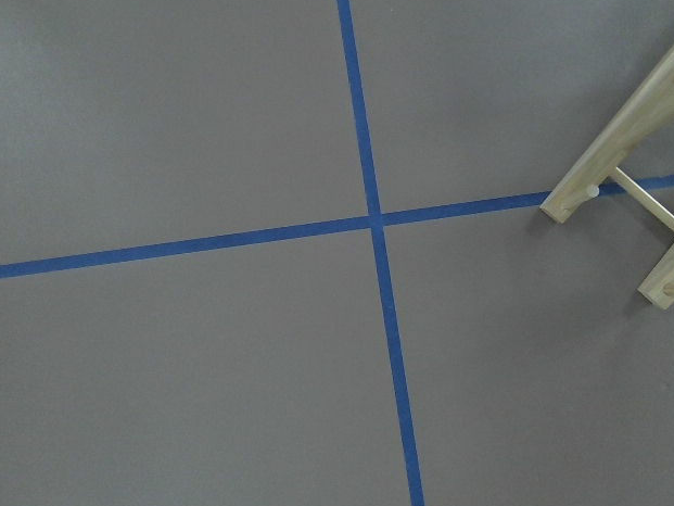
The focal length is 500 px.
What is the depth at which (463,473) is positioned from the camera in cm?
38.5

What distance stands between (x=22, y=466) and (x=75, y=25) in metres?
0.346

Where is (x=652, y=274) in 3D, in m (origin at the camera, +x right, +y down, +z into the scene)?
(0.253, 0.017, 0.403)

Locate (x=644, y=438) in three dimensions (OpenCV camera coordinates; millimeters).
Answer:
(241, 145, 392)

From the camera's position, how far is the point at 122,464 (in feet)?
1.241

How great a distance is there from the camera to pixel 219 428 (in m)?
0.383

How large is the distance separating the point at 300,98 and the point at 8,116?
0.760 feet

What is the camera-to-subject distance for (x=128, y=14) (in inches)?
16.16

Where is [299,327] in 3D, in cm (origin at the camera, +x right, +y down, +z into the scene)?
(-2.9, 5.8, 39.2)

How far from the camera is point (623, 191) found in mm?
409

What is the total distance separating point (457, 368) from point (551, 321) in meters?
0.084

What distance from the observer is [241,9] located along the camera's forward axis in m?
0.414

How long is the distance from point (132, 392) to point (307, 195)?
201 mm

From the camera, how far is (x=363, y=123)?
1.339ft

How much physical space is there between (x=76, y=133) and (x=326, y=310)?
0.794 feet

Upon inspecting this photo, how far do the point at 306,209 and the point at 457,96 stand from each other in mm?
155

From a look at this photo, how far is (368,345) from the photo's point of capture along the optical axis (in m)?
0.392

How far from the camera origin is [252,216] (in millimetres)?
398
